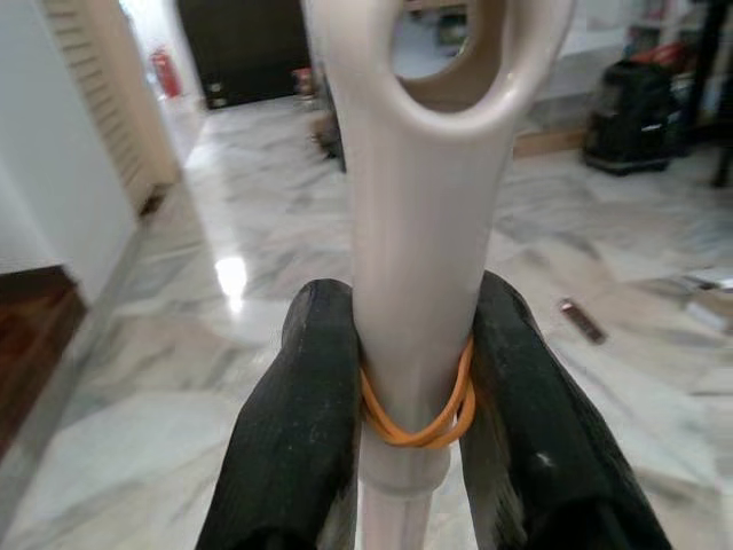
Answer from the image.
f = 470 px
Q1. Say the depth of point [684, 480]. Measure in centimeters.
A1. Its depth is about 84.1 centimeters.

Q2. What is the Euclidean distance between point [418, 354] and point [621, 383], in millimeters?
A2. The distance is about 1091 millimeters.

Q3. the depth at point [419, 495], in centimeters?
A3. The depth is 10.8 centimeters.

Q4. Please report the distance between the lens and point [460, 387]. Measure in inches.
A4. 3.0 inches from the camera.

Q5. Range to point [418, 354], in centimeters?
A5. Its depth is about 7.3 centimeters.

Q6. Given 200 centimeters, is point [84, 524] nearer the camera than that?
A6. Yes.

